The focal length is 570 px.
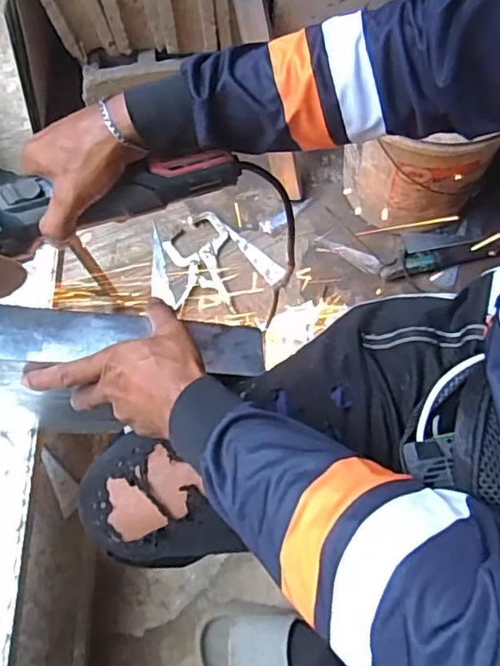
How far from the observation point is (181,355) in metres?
0.480

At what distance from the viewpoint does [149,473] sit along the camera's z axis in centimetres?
49.7

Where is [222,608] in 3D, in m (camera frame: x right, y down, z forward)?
(-0.037, 0.378, 0.930)

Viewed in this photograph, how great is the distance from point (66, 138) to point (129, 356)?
0.608 ft

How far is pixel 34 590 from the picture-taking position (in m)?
0.976

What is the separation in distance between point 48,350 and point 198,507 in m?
0.183

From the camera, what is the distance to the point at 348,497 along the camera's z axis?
0.354m

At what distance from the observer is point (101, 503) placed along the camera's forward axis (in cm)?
50.8

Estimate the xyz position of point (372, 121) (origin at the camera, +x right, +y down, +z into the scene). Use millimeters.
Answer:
(91, -161, 398)

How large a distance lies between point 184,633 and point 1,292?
651 millimetres

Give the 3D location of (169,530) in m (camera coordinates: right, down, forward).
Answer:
(-0.062, 0.145, 0.495)

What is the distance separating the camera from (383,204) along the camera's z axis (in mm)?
1011

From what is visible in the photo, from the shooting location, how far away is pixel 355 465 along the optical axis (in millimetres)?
380

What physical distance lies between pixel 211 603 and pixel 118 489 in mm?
519

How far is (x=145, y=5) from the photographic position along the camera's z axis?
3.117 ft

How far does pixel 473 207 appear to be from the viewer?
42.69 inches
